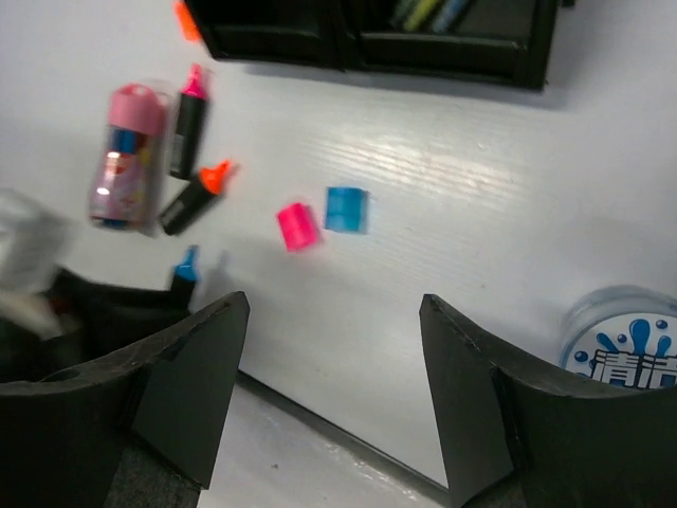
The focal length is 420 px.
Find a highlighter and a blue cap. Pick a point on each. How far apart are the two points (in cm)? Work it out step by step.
Highlighter: at (205, 187), depth ≈ 34.5 cm
Blue cap: at (346, 201), depth ≈ 28.9 cm
Difference across the image ≈ 11.9 cm
Depth difference = 34.5 - 28.9 = 5.6 cm
Straight-line distance = √(difference across the image² + depth difference²) = √(11.9² + 5.6²) = 13.2 cm
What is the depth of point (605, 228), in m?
0.22
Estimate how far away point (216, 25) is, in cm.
29.5
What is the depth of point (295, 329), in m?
0.33
